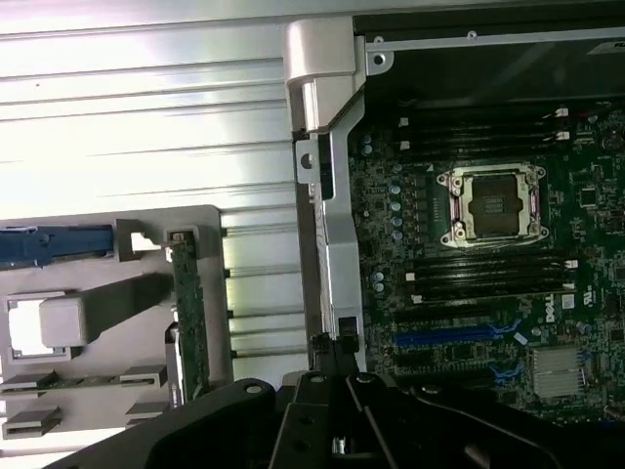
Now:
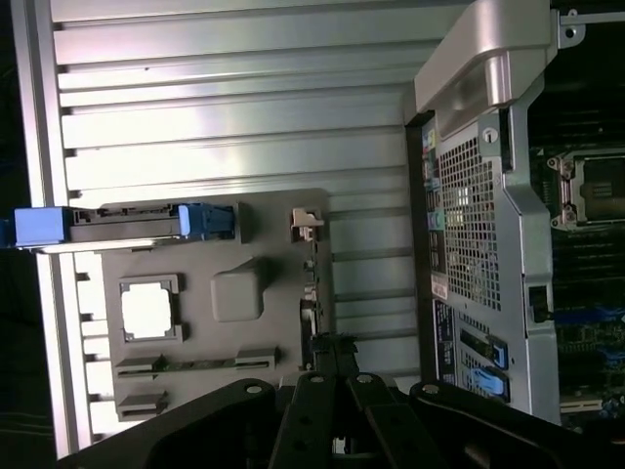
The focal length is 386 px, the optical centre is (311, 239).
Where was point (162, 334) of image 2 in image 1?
[50, 351]
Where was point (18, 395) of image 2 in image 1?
out of view
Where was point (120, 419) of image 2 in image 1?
[5, 437]
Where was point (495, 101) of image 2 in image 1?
[309, 127]
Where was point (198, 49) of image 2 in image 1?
[89, 65]
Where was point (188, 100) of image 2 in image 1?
[80, 116]
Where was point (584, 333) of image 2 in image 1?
[476, 351]
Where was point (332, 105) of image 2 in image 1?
[223, 120]
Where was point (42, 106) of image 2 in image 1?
out of view
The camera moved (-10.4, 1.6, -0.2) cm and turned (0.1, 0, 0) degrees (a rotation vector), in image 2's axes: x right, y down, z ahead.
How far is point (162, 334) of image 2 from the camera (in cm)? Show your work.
In image 1: (50, 351)
Lens distortion: small
Without the rotation = (50, 351) rotated by (-0.1, 0, 0) degrees = (50, 352)
Parallax in x = 50 - 162 = -112 px
Pixels from centre = 50 - 311 = -261 px
Depth = (focal length * move right - pixels from centre * move ahead) / parallax = (386 * (-10.4) - (-261) * (-0.2)) / (-112) = (-4014.4 - 52.2) / (-112) = -4066.6 / (-112) = 36.3 cm
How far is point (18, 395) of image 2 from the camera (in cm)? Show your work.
In image 1: out of view, so can't triangulate
Depth ≈ 124.9 cm
